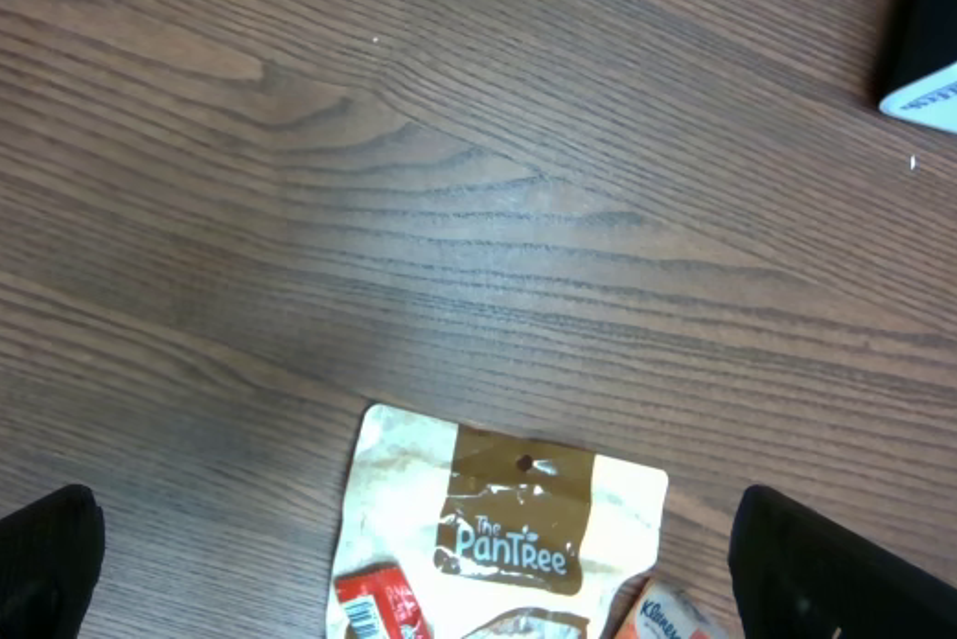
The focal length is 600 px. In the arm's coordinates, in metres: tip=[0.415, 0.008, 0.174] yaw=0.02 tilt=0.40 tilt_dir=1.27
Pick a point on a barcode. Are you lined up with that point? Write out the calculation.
Barcode: at (361, 612)
Where the gripper would land: (355, 353)
Gap right in the image ≈ 0.002 m
Gap up in the image ≈ -0.113 m
Image right, in the arm's axes = (cos(yaw), sin(yaw)) = (cos(0.02), sin(0.02)) = (1.000, 0.020)
Image up, in the arm's axes = (-sin(yaw), cos(yaw)) = (-0.020, 1.000)
Move = gap right × image right + gap up × image up = 0.002 × (1.000, 0.020) + (-0.113) × (-0.020, 1.000) = (0.004, -0.113) m
New position = tip + move = (0.415, 0.008) + (0.004, -0.113) = (0.419, -0.105) m
Distance to move = √(0.004² + (-0.113)²) = 0.113 m
Lined up (within 0.02 m)? 0.113 ≥ 0.02, so no
